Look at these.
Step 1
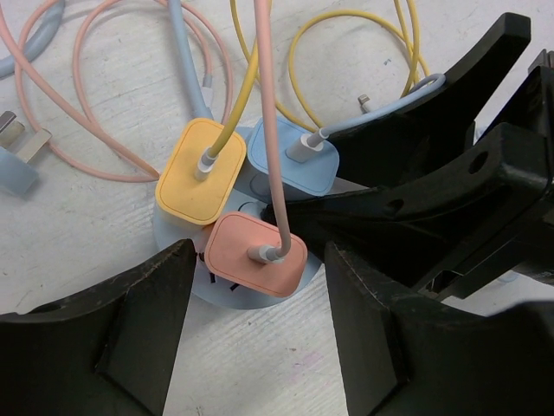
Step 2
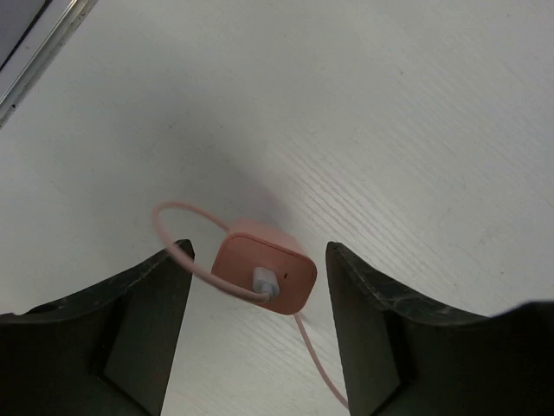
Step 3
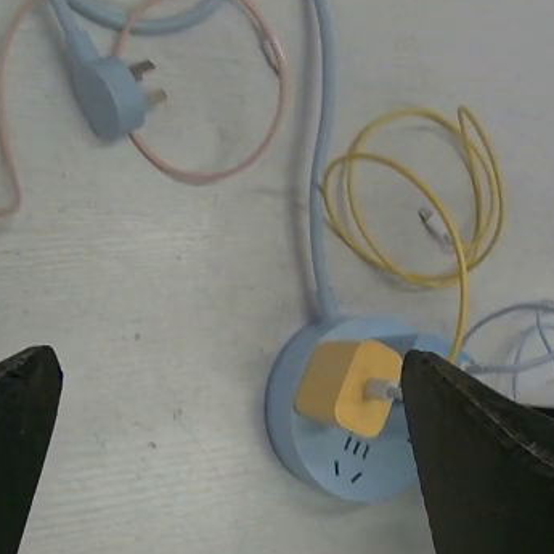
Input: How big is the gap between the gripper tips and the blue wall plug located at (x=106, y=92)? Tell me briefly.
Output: Approximately 19.2 centimetres.
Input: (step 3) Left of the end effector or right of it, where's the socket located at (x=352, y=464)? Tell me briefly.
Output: Right for the socket located at (x=352, y=464).
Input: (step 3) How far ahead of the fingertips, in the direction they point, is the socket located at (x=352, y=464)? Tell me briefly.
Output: 6.0 centimetres from the fingertips.
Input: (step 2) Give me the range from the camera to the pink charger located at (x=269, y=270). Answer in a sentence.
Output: That's 13.1 centimetres.
